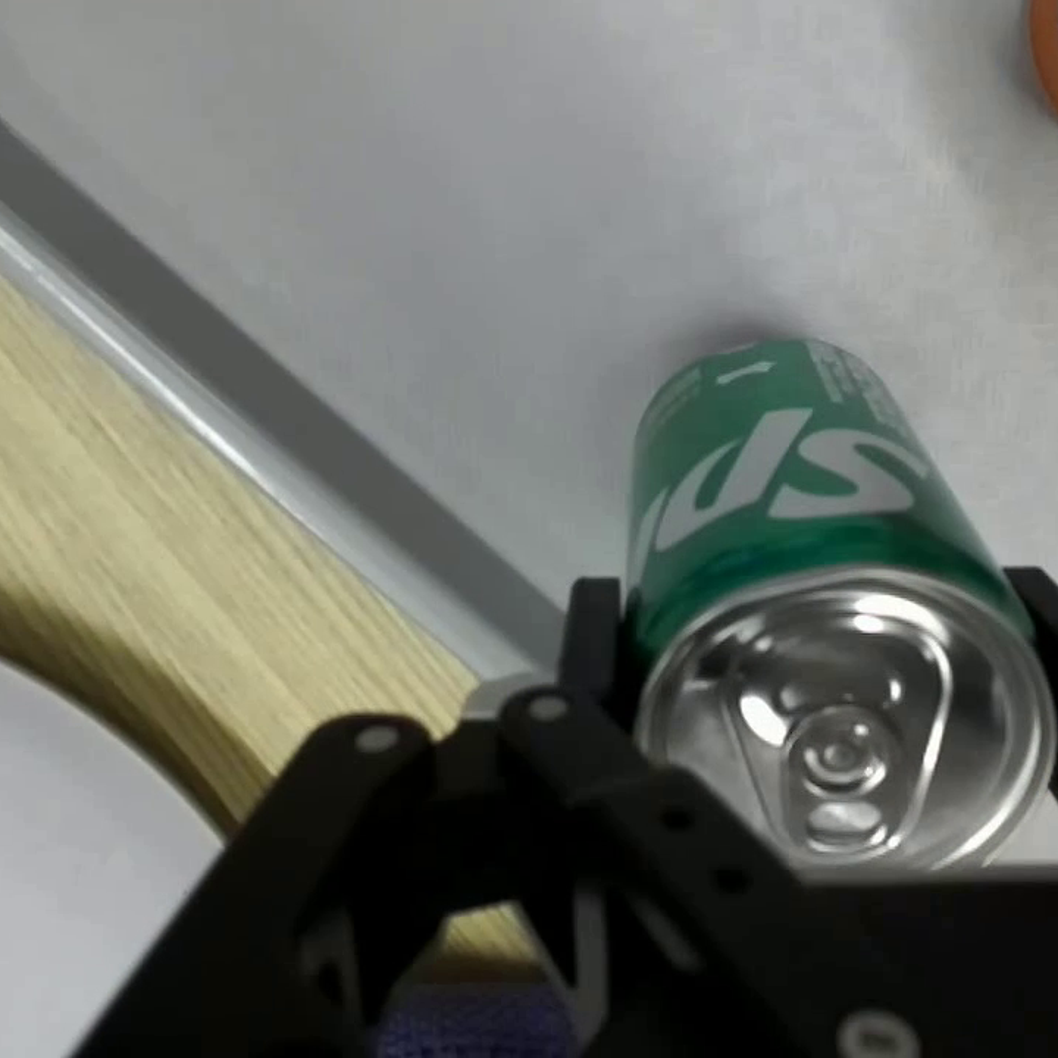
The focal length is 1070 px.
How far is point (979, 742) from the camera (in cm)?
13.9
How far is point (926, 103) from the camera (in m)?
0.222
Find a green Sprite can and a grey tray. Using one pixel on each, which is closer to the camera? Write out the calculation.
Green Sprite can: pixel (845, 695), depth ≈ 13.9 cm
Grey tray: pixel (396, 218), depth ≈ 23.1 cm
Depths: 13.9 < 23.1
Answer: green Sprite can
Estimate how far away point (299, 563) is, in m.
0.257
